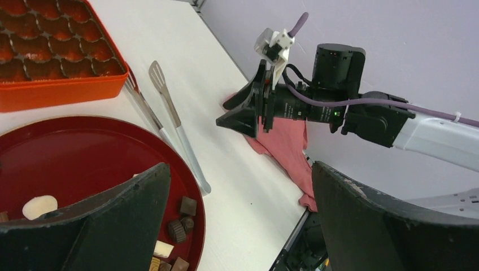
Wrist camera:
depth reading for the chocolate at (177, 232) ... 35.9 cm
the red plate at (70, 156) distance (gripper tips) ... 30.9 cm
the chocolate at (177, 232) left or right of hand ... left
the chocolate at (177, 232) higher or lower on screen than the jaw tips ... lower
